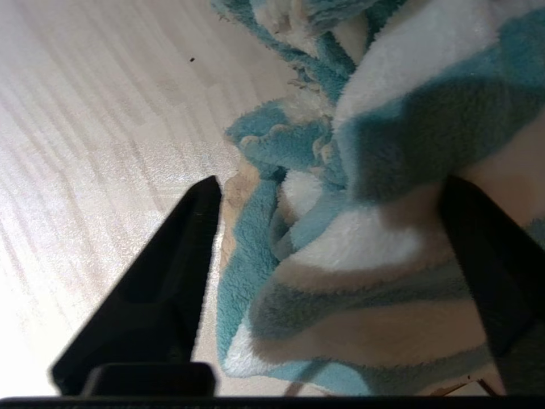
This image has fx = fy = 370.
distance camera the point at (201, 22)
Answer:
20.0 centimeters.
Camera distance of the point at (404, 312)?
Answer:
13.3 centimeters.
which one is more distant the point at (426, 212) or the point at (390, 376)
Answer:
the point at (390, 376)
How far off is the point at (499, 158) from whoever took this picture?
Answer:
Depth: 10.6 centimeters.
